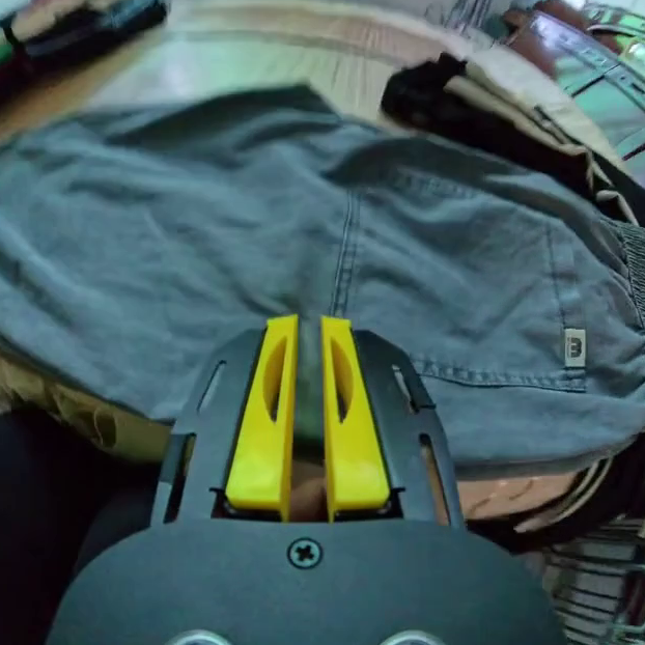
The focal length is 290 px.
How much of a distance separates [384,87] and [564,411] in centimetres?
55.7

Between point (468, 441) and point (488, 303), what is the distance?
0.12 meters

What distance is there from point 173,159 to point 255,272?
174 millimetres

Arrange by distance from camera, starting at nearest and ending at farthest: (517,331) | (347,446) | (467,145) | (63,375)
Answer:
1. (347,446)
2. (63,375)
3. (517,331)
4. (467,145)

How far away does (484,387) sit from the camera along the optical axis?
0.18 metres

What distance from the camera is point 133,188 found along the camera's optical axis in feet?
0.77

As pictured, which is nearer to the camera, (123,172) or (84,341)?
(84,341)

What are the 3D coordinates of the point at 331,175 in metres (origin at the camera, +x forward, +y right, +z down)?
(0.262, 0.009, -0.141)

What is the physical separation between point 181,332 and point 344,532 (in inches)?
7.00

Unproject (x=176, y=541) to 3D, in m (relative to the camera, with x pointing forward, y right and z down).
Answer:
(0.042, -0.028, 0.042)

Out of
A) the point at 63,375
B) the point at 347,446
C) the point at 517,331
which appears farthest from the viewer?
the point at 517,331

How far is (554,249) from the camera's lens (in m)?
0.24

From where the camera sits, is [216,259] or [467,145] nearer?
[216,259]

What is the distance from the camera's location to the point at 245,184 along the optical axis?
25.0 centimetres

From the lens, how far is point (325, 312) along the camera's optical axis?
7.93 inches

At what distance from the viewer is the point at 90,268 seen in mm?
200

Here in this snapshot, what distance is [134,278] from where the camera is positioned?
0.662ft

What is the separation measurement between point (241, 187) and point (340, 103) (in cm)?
27.2

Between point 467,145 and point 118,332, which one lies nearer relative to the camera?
point 118,332

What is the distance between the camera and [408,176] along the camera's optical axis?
269mm

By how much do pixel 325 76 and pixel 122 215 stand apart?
0.45 metres

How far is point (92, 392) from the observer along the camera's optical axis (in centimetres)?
15.6

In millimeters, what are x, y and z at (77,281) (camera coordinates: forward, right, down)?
(191, -205, -37)
